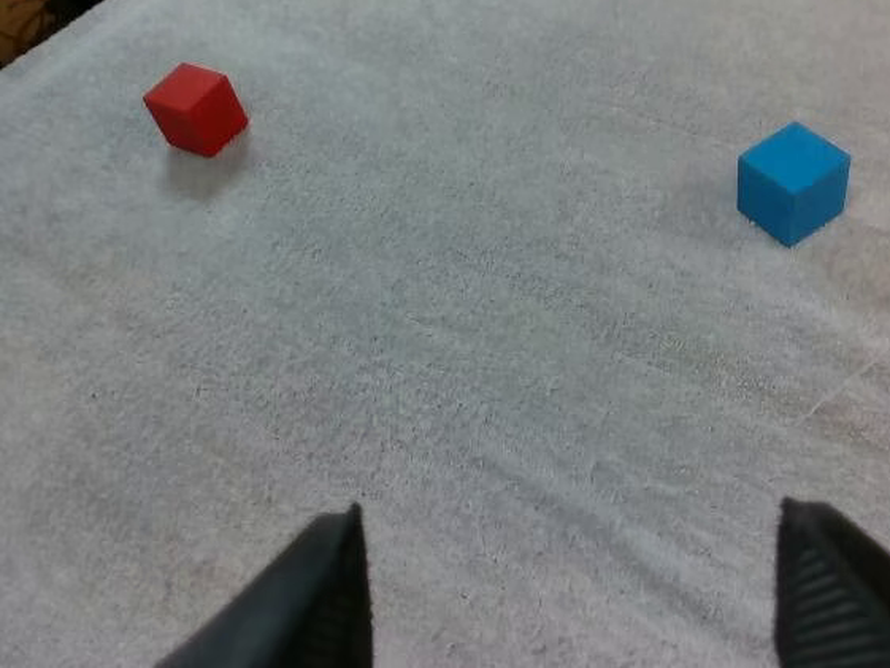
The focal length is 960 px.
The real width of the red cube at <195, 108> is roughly 5.7 cm.
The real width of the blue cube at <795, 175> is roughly 5.9 cm.
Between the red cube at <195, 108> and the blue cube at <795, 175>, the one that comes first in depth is the blue cube.
